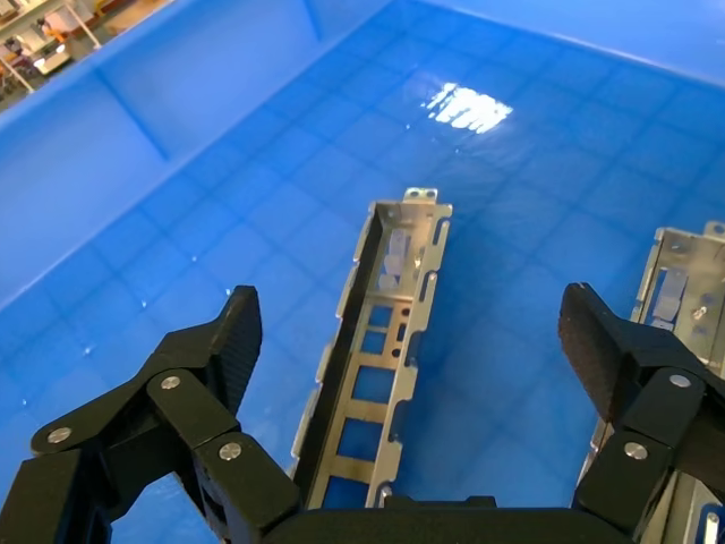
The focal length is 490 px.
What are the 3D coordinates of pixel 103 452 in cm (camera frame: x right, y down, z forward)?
(-5.1, 3.6, 9.8)

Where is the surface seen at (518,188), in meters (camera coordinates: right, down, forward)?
(0.072, -0.038, 0.225)

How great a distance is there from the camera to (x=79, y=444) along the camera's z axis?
9.4 centimetres

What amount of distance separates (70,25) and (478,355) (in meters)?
5.96

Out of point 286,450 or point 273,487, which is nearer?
point 273,487

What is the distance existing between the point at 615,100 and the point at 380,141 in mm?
120

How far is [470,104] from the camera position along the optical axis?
0.26 m

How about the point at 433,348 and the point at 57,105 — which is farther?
the point at 57,105

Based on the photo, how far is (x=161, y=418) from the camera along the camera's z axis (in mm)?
103

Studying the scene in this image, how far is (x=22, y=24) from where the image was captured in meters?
4.56

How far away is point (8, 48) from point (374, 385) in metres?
5.89

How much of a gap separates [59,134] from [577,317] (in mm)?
250

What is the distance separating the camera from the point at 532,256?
20.4 cm

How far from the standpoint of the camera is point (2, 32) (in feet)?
14.59

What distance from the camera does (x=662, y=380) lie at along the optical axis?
0.10 meters

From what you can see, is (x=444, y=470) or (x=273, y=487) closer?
(x=273, y=487)

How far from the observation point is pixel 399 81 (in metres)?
0.29

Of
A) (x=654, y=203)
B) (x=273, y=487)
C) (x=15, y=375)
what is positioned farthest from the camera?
(x=15, y=375)

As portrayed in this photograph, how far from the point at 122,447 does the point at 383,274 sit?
12.5 centimetres

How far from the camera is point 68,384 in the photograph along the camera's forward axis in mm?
230

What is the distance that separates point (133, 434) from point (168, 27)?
23.0cm

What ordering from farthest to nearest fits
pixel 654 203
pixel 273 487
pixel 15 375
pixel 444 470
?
pixel 15 375 > pixel 654 203 > pixel 444 470 > pixel 273 487

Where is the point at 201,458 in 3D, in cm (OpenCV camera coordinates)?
(-2.8, 3.3, 8.7)
